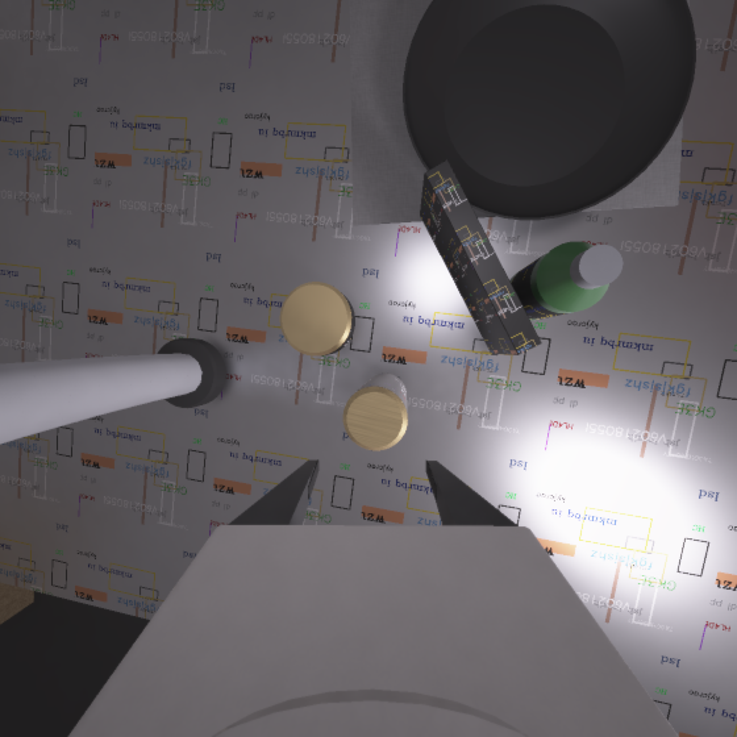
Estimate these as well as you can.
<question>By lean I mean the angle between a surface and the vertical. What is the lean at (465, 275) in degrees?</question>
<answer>0</answer>
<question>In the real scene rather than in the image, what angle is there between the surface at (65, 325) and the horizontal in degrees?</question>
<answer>0</answer>
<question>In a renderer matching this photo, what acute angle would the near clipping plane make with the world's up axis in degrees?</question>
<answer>82</answer>
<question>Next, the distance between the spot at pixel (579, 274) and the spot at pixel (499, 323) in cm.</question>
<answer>6.8</answer>
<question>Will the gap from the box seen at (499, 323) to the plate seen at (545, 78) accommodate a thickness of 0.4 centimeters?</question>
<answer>yes</answer>
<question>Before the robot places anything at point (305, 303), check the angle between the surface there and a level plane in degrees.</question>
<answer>0</answer>
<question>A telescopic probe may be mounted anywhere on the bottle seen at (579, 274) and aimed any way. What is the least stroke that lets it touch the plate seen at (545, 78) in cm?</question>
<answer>4.1</answer>
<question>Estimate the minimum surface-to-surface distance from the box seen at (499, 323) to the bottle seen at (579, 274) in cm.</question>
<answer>1.8</answer>
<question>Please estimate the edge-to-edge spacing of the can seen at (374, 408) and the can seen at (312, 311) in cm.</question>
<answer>5.1</answer>
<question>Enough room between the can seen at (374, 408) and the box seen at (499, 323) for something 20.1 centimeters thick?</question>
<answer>no</answer>
